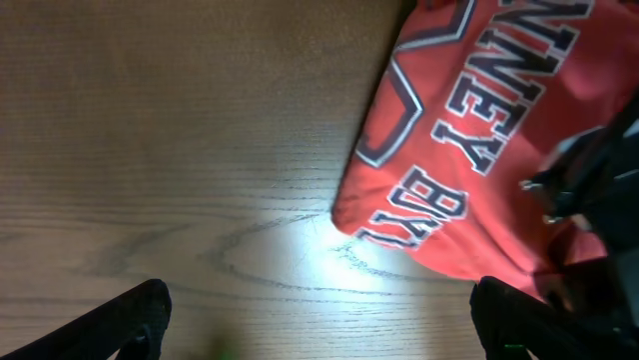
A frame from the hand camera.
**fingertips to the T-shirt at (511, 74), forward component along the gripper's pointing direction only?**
131 mm

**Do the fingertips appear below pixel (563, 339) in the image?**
no

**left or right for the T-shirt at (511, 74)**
right

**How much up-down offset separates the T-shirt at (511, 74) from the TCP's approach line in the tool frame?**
up by 45 mm

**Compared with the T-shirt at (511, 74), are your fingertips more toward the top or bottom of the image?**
bottom

